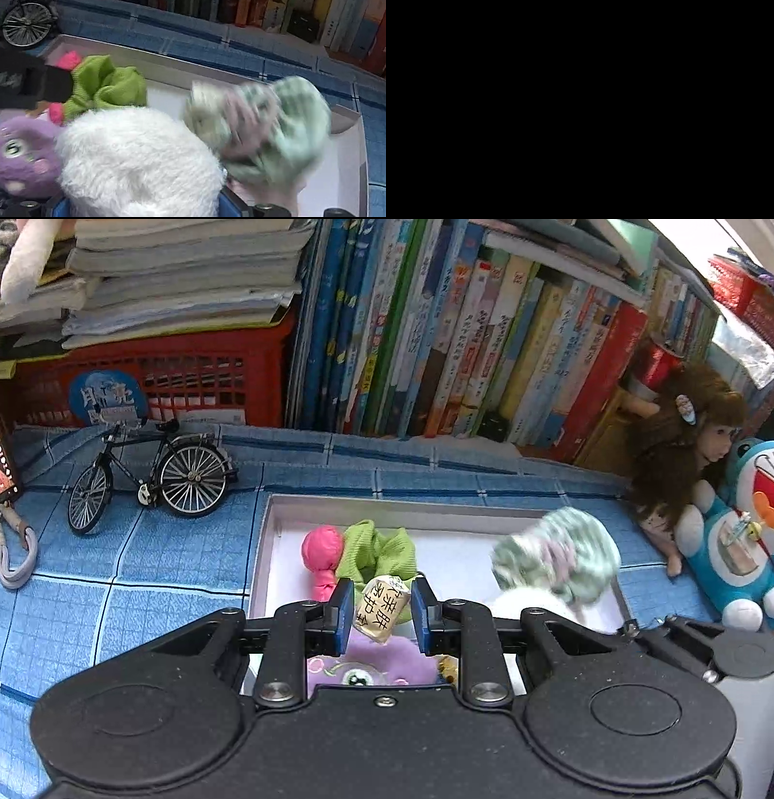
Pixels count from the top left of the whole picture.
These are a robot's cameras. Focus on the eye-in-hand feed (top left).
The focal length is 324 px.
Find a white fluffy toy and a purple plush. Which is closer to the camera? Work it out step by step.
White fluffy toy: at (142, 182), depth: about 11.9 cm
Purple plush: at (21, 156), depth: about 18.6 cm
Compare the depths: 11.9 < 18.6
Closer to the camera: white fluffy toy
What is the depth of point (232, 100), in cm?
18.2
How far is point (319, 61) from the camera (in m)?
0.34
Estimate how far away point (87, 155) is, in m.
0.12
